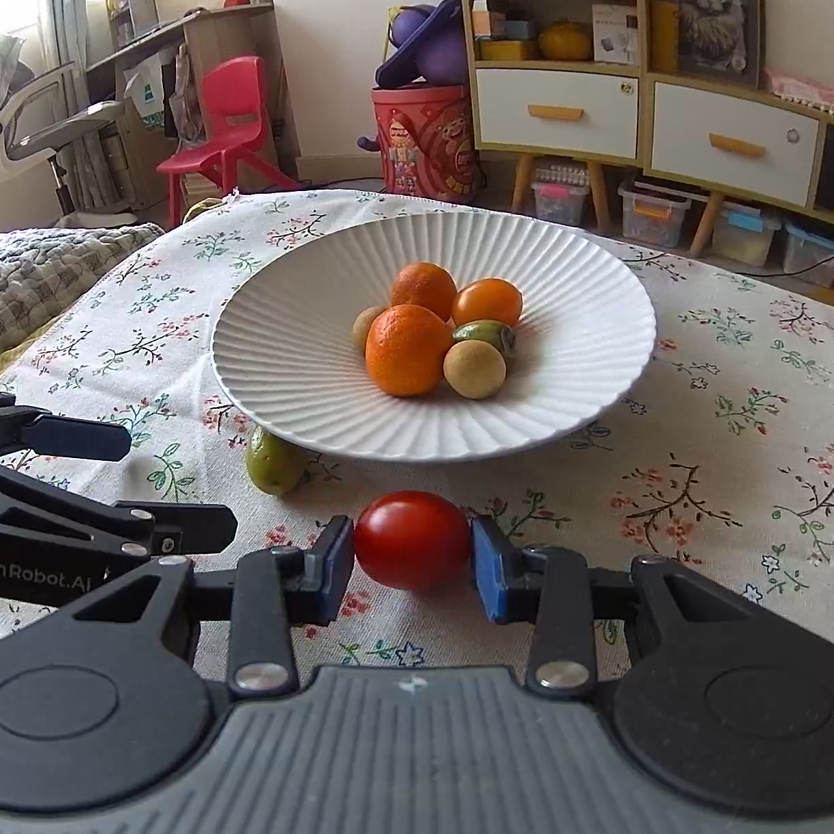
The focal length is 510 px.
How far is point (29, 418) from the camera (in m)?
0.176
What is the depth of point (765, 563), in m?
0.158
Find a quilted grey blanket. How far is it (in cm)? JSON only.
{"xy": [5, 280], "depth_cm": 35.4}
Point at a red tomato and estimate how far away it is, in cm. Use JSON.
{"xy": [412, 538], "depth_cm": 13.2}
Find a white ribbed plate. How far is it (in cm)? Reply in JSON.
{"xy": [587, 287], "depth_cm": 25.4}
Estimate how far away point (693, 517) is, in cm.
17.7
